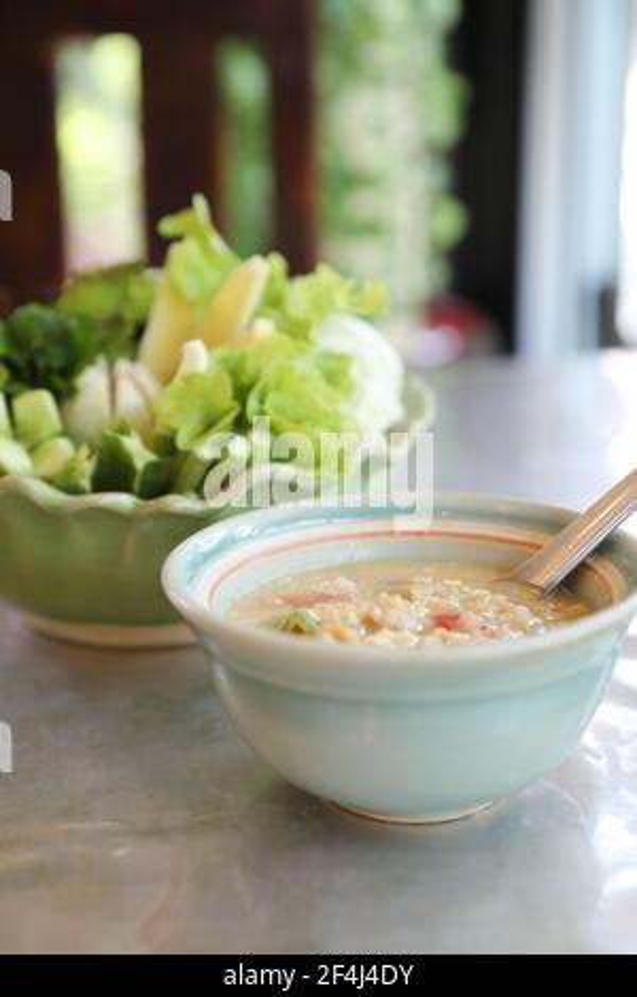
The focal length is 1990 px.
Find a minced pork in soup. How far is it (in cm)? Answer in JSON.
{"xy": [406, 605], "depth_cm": 55.2}
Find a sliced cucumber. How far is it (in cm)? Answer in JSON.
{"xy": [130, 467], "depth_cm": 63.9}
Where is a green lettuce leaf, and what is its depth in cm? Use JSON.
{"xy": [317, 298], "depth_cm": 72.9}
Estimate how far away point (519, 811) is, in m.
0.553
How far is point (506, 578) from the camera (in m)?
0.584
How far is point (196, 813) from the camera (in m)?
0.556
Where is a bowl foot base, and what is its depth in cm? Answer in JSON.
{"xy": [113, 635], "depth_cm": 65.6}
